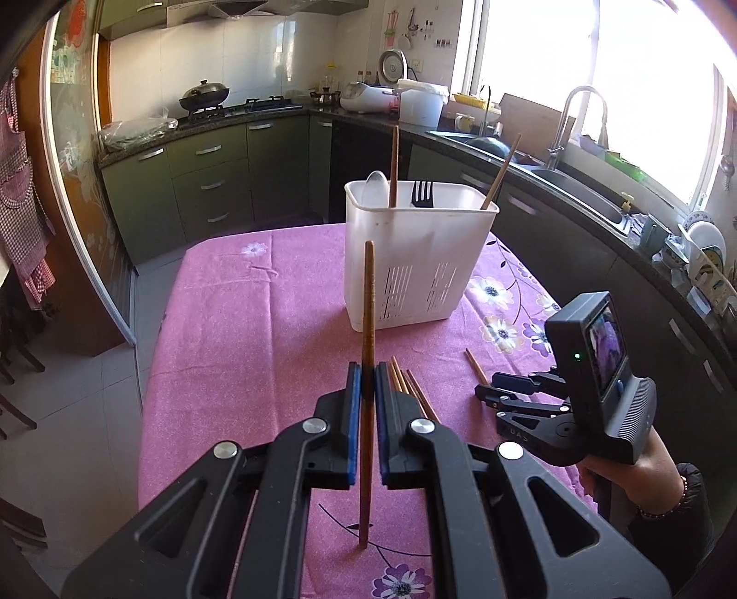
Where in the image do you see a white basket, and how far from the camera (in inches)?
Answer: [415, 258], 10 inches
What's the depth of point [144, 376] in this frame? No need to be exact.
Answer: Approx. 37 inches
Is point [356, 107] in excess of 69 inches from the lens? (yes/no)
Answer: No
